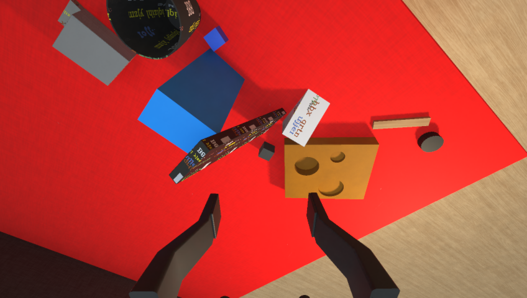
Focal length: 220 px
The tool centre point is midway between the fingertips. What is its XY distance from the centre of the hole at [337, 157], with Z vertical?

Around 0.158 m.

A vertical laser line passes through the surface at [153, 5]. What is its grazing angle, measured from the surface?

Around 9 deg.

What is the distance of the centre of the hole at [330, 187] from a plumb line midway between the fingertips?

Around 0.220 m.

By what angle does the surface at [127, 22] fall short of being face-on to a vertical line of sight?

Around 85 deg.

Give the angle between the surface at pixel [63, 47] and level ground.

Around 11 deg.

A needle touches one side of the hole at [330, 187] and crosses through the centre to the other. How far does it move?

Around 0.050 m.

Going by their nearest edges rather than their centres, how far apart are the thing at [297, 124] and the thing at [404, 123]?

Around 0.081 m.

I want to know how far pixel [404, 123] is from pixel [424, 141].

Around 0.049 m.

